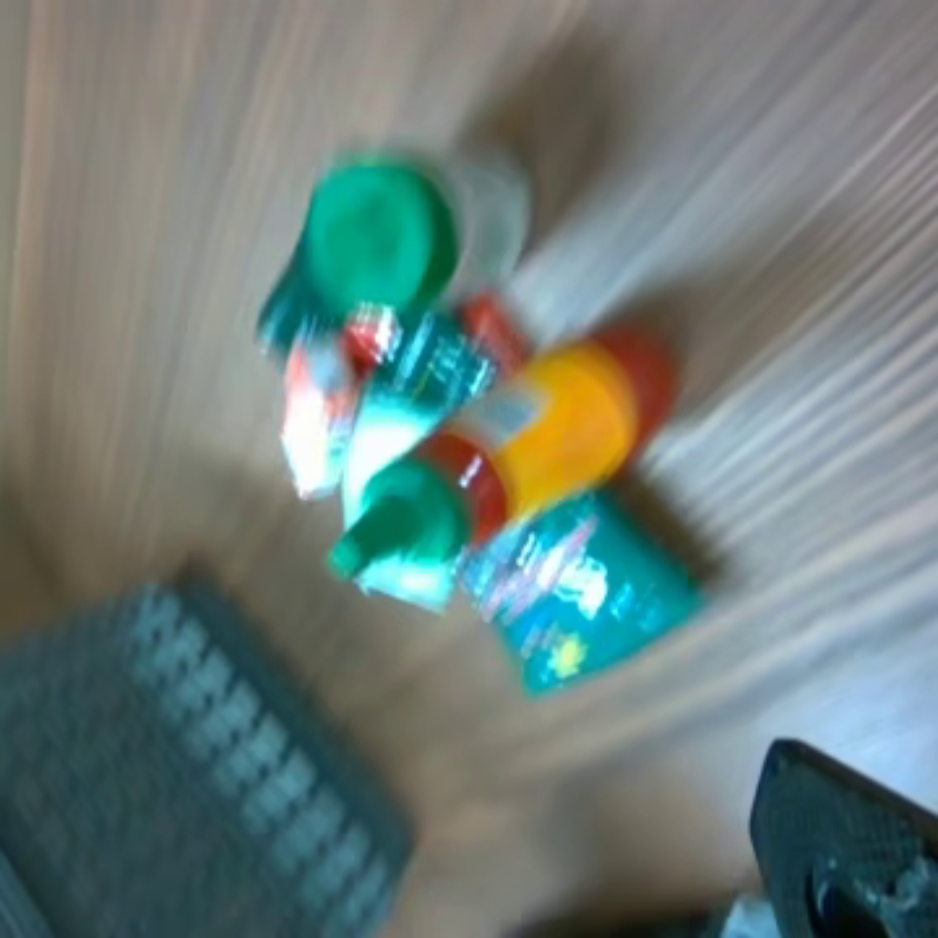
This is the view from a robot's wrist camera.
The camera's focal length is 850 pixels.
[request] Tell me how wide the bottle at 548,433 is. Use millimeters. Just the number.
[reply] 45
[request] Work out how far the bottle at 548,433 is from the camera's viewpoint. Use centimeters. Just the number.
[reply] 30.9
